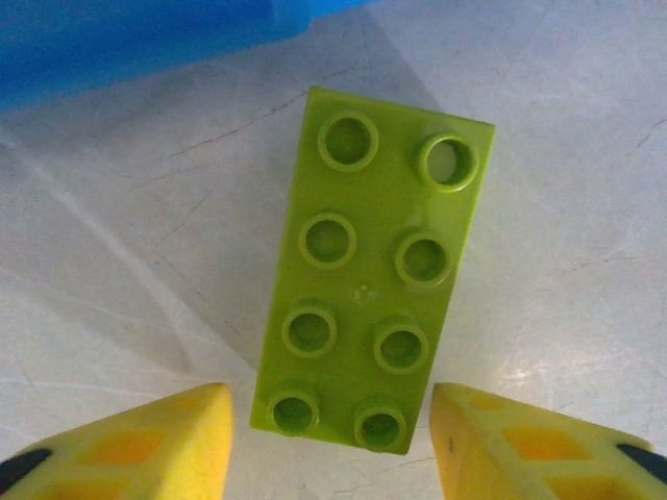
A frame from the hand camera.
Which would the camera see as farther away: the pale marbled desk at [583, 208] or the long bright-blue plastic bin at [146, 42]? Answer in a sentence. Comparing how far the pale marbled desk at [583, 208] and the long bright-blue plastic bin at [146, 42] are from the camera, the farther is the pale marbled desk.
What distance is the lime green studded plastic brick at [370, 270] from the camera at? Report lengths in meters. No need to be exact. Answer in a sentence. Relative to the camera, the lime green studded plastic brick at [370, 270] sits at a depth of 0.07 m.
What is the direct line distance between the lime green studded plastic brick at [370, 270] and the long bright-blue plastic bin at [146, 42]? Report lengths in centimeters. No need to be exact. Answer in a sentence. As the crow flies, the lime green studded plastic brick at [370, 270] to the long bright-blue plastic bin at [146, 42] is 5 cm.
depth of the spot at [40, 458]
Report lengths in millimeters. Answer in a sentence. Looking through the camera, the spot at [40, 458] is about 60 mm away.
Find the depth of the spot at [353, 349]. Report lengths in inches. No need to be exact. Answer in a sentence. The z-distance from the camera to the spot at [353, 349] is 3 in.
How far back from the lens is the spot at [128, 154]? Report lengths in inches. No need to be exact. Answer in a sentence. The spot at [128, 154] has a depth from the camera of 3 in.
